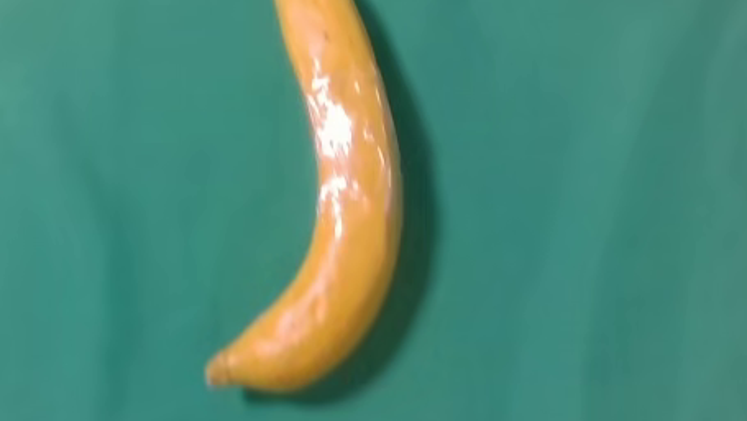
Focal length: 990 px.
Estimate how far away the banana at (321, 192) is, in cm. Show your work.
Real size ≈ 15.2 cm
Edges: (288, 392), (353, 4)
Size in the image = √((353 − 288)² + (392 − 4)²) = 393 px
Depth = focal length × real size ÷ size in the image = 990 × 15.2 ÷ 393 = 38.3 cm
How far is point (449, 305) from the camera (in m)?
0.381
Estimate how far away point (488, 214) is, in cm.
38.5
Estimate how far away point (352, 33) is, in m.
0.380
